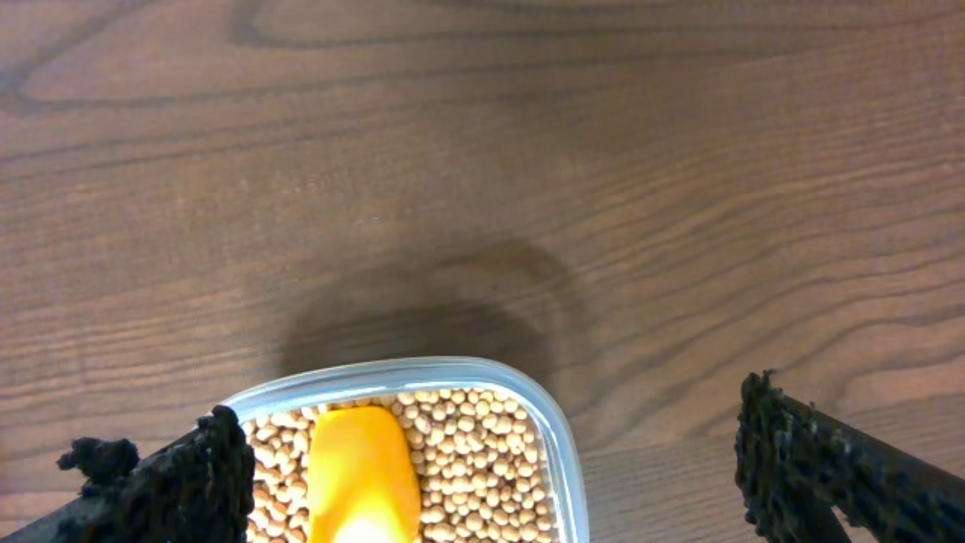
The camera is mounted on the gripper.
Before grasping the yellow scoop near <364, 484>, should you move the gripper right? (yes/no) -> no
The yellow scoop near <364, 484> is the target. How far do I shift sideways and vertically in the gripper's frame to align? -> The sideways and vertical offset from the gripper's axis to the yellow scoop near <364, 484> is 4.2cm left and 7.5cm down.
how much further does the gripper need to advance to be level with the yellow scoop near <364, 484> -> In the gripper's forward direction, the gap from the tips to the yellow scoop near <364, 484> measures 5.8cm.
